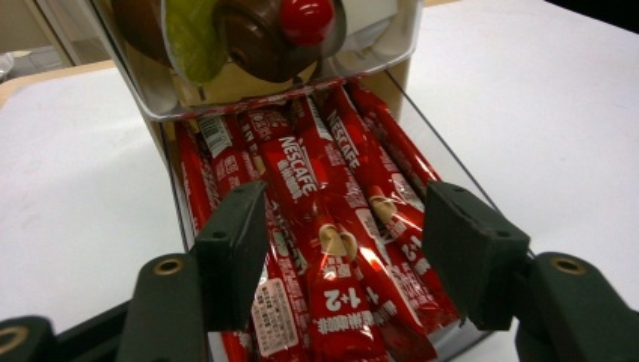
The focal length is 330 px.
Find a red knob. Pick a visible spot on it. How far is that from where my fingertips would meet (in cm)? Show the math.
Where the fingertips would meet: pixel (347, 202), depth ≈ 11.4 cm
Red knob: pixel (306, 15), depth ≈ 9.9 cm
Ahead = object depth - fingertip depth = 9.9 - 11.4 = -1.5 cm
Right of the fingertips ≈ -1.3 cm
Down from the fingertips ≈ -5.7 cm
Distance = sqrt(ahead^2 + right^2 + down^2) = sqrt((-1.5)^2 + (-1.3)^2 + (-5.7)^2) = 6.0 cm
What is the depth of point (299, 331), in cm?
11.9
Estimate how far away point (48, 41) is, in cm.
133.5
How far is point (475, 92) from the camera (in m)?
0.32
